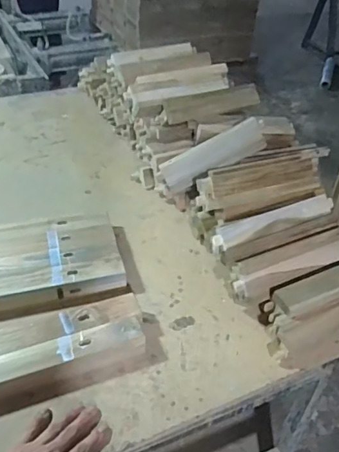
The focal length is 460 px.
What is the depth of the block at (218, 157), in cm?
91.8
